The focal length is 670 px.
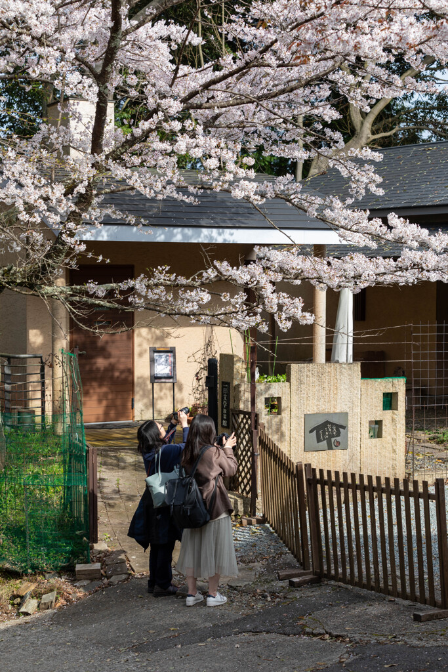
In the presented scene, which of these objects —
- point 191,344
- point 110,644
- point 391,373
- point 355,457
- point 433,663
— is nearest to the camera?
point 433,663

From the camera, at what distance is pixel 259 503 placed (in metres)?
8.82

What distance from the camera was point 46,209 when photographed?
8016 mm

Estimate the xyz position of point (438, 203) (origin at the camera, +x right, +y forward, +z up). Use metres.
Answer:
(4.65, 14.59, 2.88)

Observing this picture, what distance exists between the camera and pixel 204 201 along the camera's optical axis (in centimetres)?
1201

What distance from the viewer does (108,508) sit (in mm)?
8477

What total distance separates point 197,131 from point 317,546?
5.06 meters

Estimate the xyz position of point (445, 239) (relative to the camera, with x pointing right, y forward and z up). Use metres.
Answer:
(3.38, 10.27, 1.47)

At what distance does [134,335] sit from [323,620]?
805cm

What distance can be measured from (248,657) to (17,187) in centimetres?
742

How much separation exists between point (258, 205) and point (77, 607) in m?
7.89

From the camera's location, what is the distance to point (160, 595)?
19.8 ft

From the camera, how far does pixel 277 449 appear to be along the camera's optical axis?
7.42m

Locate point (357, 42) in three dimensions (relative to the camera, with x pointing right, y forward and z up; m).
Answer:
(1.28, 6.42, 2.79)

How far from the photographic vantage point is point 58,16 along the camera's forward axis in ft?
24.8

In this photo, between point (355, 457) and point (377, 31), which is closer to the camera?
point (377, 31)

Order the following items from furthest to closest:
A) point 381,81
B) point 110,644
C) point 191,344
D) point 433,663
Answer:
point 191,344, point 381,81, point 110,644, point 433,663

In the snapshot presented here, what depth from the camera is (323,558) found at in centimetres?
637

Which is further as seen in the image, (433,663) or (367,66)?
(367,66)

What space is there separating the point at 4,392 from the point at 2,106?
11.3 m

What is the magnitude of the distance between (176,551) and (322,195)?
12.2 metres

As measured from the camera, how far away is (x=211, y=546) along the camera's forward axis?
5496mm

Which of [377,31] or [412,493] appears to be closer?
[412,493]
